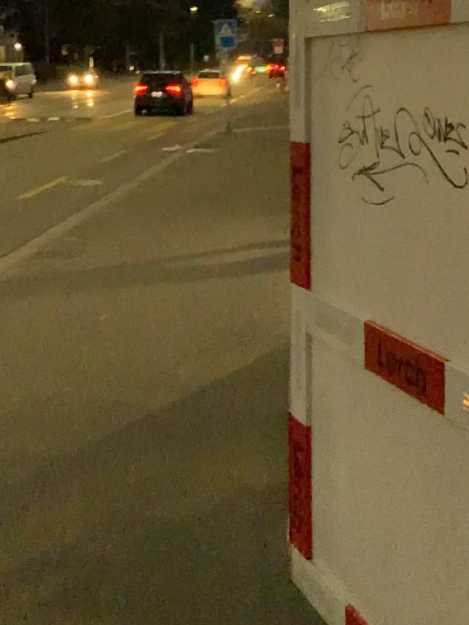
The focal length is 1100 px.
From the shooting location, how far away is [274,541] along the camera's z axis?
450cm

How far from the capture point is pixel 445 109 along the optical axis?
2789 millimetres

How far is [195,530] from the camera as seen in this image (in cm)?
460

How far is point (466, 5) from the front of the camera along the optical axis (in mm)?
2619

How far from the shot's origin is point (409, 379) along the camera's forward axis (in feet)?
10.3

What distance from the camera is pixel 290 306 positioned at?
13.1 feet

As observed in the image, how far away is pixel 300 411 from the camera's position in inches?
159

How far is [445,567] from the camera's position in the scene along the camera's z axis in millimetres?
3019

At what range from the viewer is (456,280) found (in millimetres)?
2833
